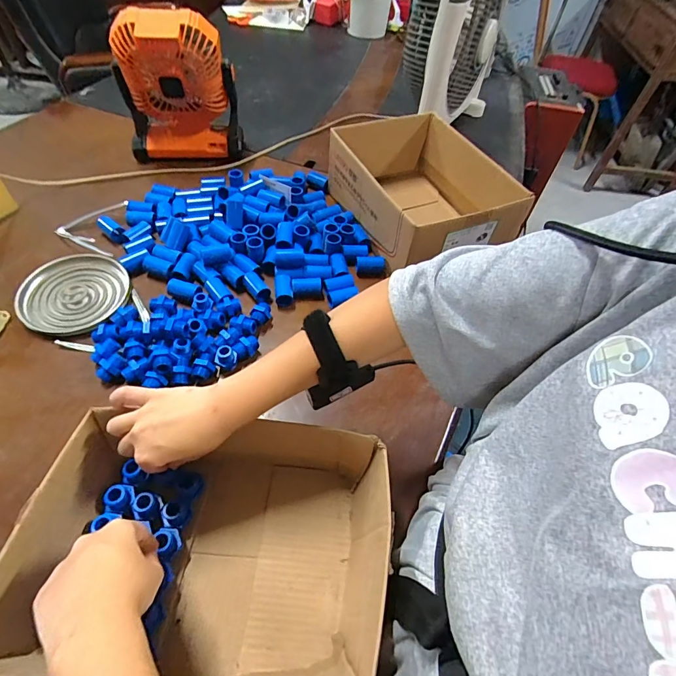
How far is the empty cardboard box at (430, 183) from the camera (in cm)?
70.8
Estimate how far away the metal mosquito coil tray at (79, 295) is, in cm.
58.9
